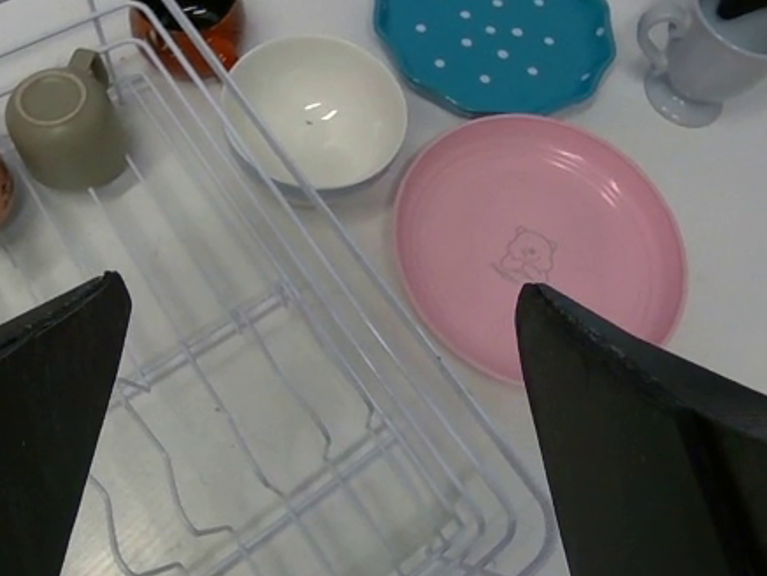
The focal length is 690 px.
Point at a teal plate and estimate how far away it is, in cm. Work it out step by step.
Position in the image: (492, 21)
Edges: (374, 21), (609, 21)
Size in the image = 609 - 374 = 235 px
Physical size ≈ 19.1 cm
Distance = focal length × physical size / size in the image = 690 × 19.1 / 235 = 56.1 cm
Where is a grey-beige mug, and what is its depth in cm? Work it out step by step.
Position in the image: (62, 122)
Edges: (49, 68), (81, 189)
Size in the image = √((81 - 49)² + (189 - 68)²) = 125 px
Physical size ≈ 7.5 cm
Distance = focal length × physical size / size in the image = 690 × 7.5 / 125 = 41.4 cm
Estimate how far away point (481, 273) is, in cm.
45.8
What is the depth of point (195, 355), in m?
0.420
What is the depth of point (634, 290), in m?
0.462
